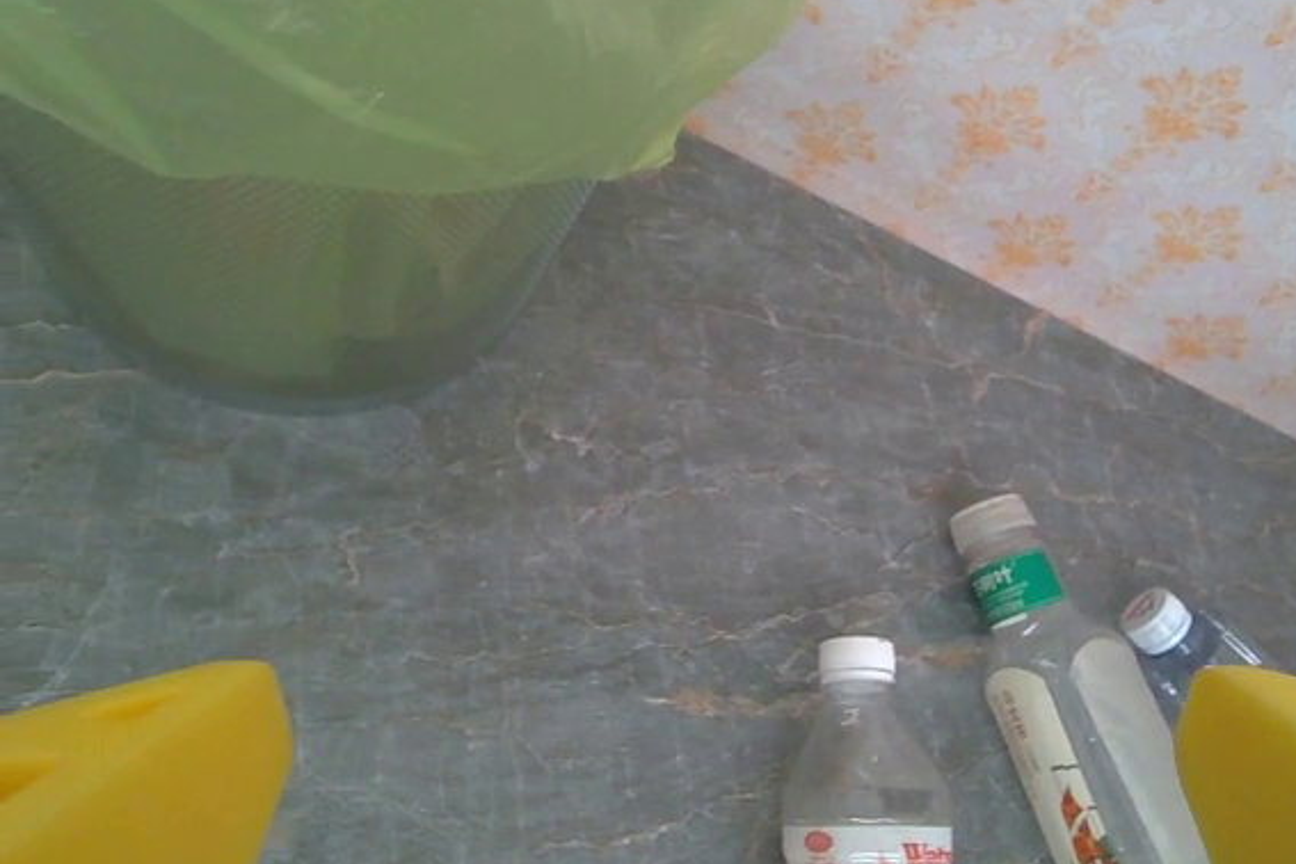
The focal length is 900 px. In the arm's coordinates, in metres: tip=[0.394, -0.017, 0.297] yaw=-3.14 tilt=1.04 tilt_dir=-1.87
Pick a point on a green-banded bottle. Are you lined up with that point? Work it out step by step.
Green-banded bottle: at (1064, 716)
Spot straight below the gripper: (389, 830)
Offset right in the image ~ 0.268 m
Offset up in the image ~ 0.048 m
Image right, in the arm's axes = (cos(yaw), sin(yaw)) = (cos(-3.14), sin(-3.14)) = (-1.000, -0.002)
Image up, in the arm's axes = (-sin(yaw), cos(yaw)) = (0.002, -1.000)
Move = offset right * image right + offset up * image up = 0.268 * (-1.000, -0.002) + 0.048 * (0.002, -1.000) = (-0.268, -0.049) m
New position = tip + move = (0.394, -0.017) + (-0.268, -0.049) = (0.126, -0.066) m
Distance to move = sqrt((-0.268)**2 + (-0.049)**2) = 0.272 m
Lined up (within 0.02 m)? 0.272 >= 0.02, so no
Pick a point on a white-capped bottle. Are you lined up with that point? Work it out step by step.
White-capped bottle: at (865, 805)
Spot straight below the gripper: (389, 830)
Offset right in the image ~ 0.159 m
Offset up in the image ~ 0.009 m
Image right, in the arm's axes = (cos(yaw), sin(yaw)) = (cos(-3.14), sin(-3.14)) = (-1.000, -0.002)
Image up, in the arm's axes = (-sin(yaw), cos(yaw)) = (0.002, -1.000)
Move = offset right * image right + offset up * image up = 0.159 * (-1.000, -0.002) + 0.009 * (0.002, -1.000) = (-0.159, -0.009) m
New position = tip + move = (0.394, -0.017) + (-0.159, -0.009) = (0.235, -0.026) m
Distance to move = sqrt((-0.159)**2 + (-0.009)**2) = 0.159 m
Lined up (within 0.02 m)? 0.159 >= 0.02, so no
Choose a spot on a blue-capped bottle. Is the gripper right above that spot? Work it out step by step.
Blue-capped bottle: at (1171, 625)
Spot straight below the gripper: (389, 830)
Offset right in the image ~ 0.359 m
Offset up in the image ~ 0.098 m
Image right, in the arm's axes = (cos(yaw), sin(yaw)) = (cos(-3.14), sin(-3.14)) = (-1.000, -0.002)
Image up, in the arm's axes = (-sin(yaw), cos(yaw)) = (0.002, -1.000)
Move = offset right * image right + offset up * image up = 0.359 * (-1.000, -0.002) + 0.098 * (0.002, -1.000) = (-0.359, -0.099) m
New position = tip + move = (0.394, -0.017) + (-0.359, -0.099) = (0.035, -0.116) m
Distance to move = sqrt((-0.359)**2 + (-0.099)**2) = 0.372 m
Lined up (within 0.02 m)? 0.372 >= 0.02, so no
